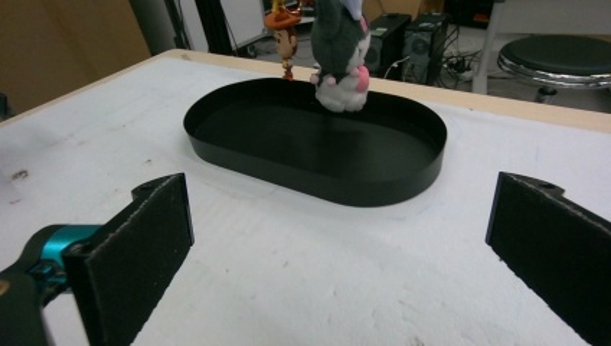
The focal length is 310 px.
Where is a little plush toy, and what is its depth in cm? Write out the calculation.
Pixel: (340, 30)
Opposite edges: (314, 55), (364, 56)
Apparent size = sqrt((364 - 314)**2 + (56 - 55)**2) = 50 px
Physical size ~ 5.1 cm
Depth = focal length * physical size / apparent size = 310 * 5.1 / 50 = 31.6 cm
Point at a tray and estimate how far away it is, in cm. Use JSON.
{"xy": [359, 159], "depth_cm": 31.9}
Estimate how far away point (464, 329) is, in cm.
18.6
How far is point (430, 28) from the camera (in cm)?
153.9
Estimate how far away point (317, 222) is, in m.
0.263
